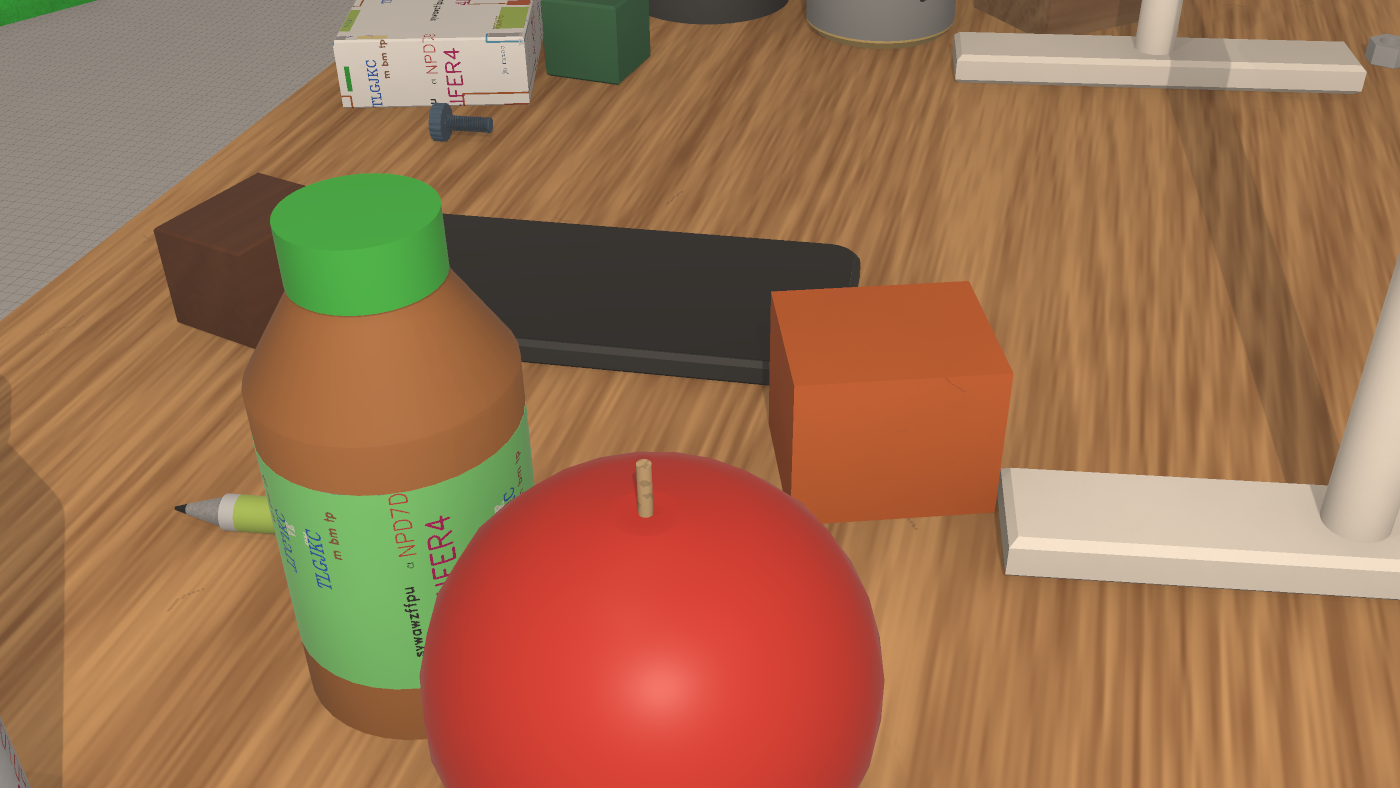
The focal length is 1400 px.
The box at 438,52 lies at roughly 55 cm from the camera.
Measured in 3D, the distance from the surface at 589,525 to the nut at 1384,51 is 49 cm.
The camera is separated from the surface at 589,525 by 23 cm.
